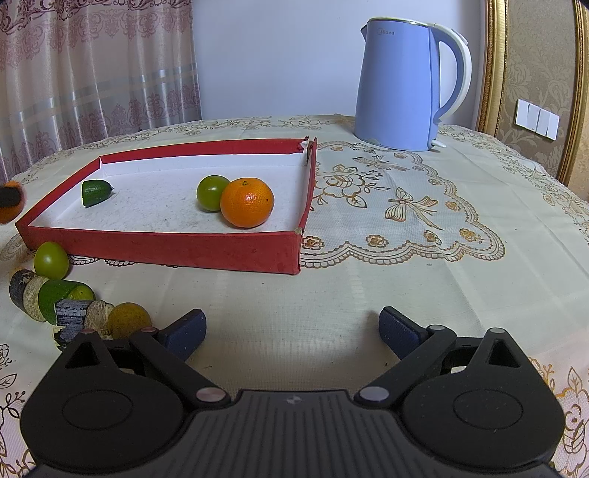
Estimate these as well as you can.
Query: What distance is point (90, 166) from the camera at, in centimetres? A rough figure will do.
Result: 31 centimetres
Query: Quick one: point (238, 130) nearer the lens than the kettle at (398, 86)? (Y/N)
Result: N
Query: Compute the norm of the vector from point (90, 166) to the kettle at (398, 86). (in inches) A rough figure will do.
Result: 19 inches
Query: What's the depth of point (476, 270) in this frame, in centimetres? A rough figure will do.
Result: 18 centimetres
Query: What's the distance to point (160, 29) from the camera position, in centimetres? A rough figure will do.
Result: 86 centimetres
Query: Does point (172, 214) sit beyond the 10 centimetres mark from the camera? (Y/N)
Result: Y
